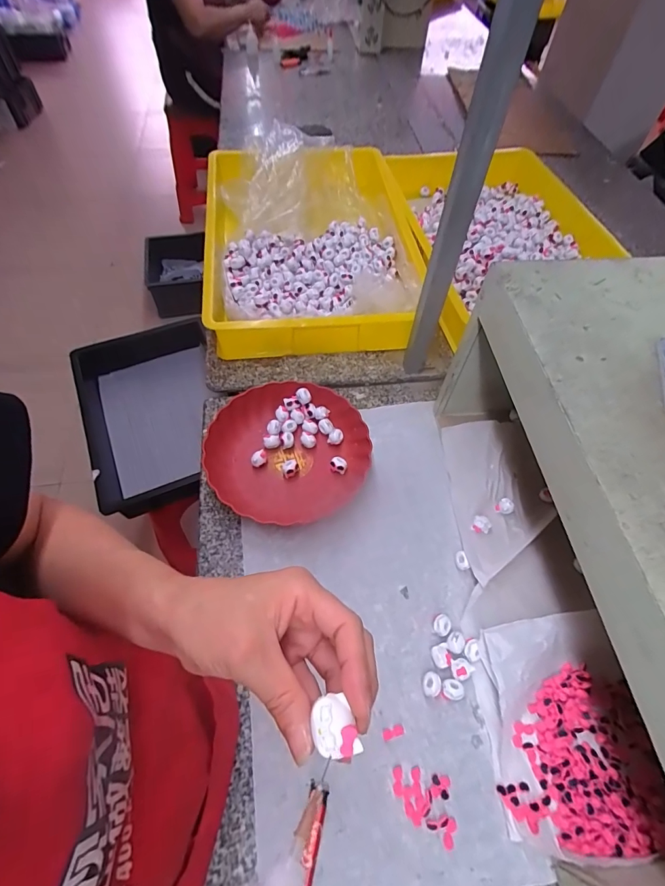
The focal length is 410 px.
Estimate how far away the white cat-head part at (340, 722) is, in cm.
19.1
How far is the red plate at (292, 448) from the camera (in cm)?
63.0
